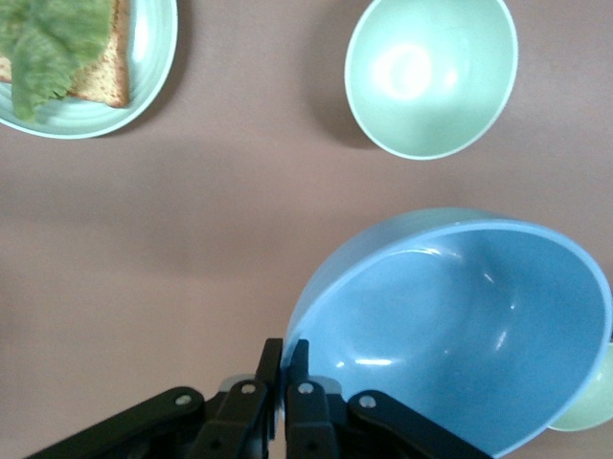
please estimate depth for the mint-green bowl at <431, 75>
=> 32.6 centimetres
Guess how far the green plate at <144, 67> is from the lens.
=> 30.5 centimetres
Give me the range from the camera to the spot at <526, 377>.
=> 17.2 centimetres
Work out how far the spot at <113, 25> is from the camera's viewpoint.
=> 28.0 centimetres
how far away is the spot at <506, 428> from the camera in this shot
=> 17.1 centimetres
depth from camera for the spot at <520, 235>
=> 14.7 centimetres
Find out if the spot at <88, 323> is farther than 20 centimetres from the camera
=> yes
